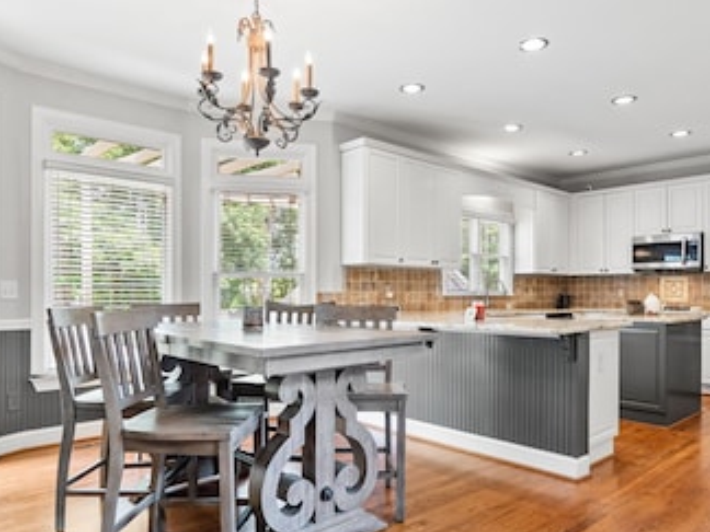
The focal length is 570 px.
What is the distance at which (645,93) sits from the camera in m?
4.22

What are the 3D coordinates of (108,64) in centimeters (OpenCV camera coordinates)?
(-163, -132, 390)

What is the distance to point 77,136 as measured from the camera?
411 centimetres

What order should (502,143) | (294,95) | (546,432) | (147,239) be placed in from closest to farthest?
(294,95) < (546,432) < (147,239) < (502,143)

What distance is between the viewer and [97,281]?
4.10 m

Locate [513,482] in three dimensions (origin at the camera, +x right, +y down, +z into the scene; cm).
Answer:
(90, 123, 312)

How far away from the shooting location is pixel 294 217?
15.8 feet

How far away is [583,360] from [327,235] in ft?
7.80

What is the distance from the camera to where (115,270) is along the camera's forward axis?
4.18 m

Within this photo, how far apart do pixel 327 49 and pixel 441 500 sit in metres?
2.72

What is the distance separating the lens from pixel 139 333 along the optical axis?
265cm

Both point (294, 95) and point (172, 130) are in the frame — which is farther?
point (172, 130)

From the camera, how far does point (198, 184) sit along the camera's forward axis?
4541 millimetres

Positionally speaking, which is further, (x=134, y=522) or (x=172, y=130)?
(x=172, y=130)

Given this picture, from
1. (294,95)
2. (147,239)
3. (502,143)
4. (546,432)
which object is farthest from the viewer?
(502,143)

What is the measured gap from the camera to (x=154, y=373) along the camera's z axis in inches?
103

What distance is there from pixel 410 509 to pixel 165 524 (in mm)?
1143

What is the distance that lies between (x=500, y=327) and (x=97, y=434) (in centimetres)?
296

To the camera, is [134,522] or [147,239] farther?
[147,239]

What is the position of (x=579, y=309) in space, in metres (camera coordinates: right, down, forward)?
(2.88, 0.58, 7.15)

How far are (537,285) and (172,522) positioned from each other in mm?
5498

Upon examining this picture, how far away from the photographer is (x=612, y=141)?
5519 mm

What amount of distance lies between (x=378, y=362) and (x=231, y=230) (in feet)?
8.45
